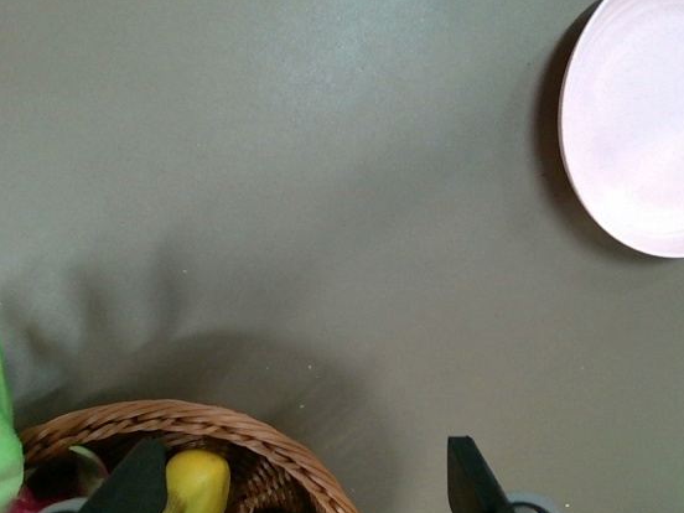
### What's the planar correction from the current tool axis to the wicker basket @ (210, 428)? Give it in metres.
0.057 metres left / 0.034 metres down

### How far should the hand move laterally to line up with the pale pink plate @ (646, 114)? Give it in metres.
0.226 metres right

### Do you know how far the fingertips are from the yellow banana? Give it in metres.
0.114 metres

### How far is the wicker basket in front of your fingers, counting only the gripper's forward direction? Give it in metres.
0.089 metres

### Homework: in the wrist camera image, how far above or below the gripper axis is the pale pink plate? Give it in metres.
0.149 metres up

